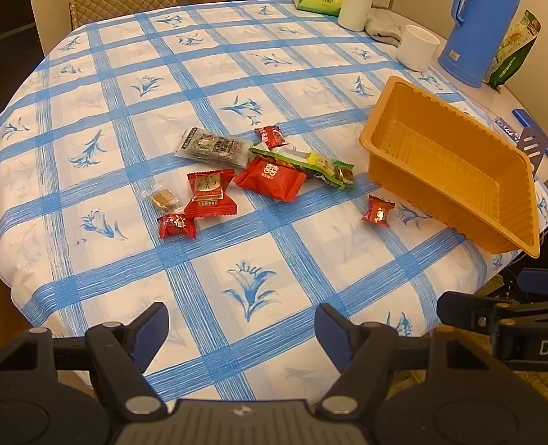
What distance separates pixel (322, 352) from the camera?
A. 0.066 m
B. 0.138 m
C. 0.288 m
C

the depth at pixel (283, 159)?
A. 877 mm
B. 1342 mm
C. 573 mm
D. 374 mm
D

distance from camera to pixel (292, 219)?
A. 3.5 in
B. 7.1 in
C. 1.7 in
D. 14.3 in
D

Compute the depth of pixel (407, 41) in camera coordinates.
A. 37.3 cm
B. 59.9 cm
B

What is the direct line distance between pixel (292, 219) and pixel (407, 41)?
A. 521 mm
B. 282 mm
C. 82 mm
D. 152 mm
A

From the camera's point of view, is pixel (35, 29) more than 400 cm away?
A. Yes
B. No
B

